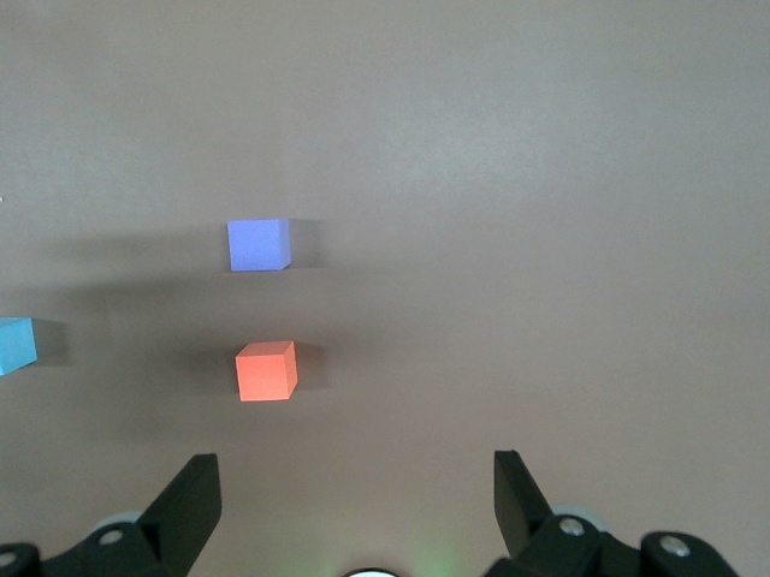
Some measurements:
Q: To move the purple block at 259,244 farther from the frame's centre, would a right or left pan of the camera help?
A) left
B) right
A: B)
Q: Using top-left origin pixel coordinates, which of the purple block at 259,244 or the orange block at 267,369 has the minimum vertical coordinate?
A) the purple block
B) the orange block
A: A)
